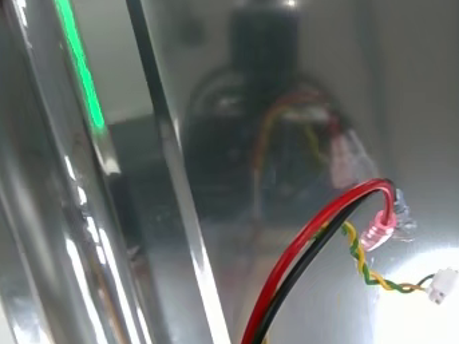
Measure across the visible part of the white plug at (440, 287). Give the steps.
Physical size ~ 1.3 cm
Edges: (433, 302), (450, 269)
Size in pixels = sqrt((450 - 433)**2 + (302 - 269)**2) = 37 px
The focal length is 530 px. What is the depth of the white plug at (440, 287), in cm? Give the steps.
Distance = focal length * physical size / size in pixels = 530 * 1.3 / 37 = 18.6 cm
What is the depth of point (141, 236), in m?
0.178
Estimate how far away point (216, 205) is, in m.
0.174
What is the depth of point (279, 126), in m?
0.166
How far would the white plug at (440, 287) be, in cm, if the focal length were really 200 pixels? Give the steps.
Distance = focal length * physical size / size in pixels = 200 * 1.3 / 37 = 7.0 cm
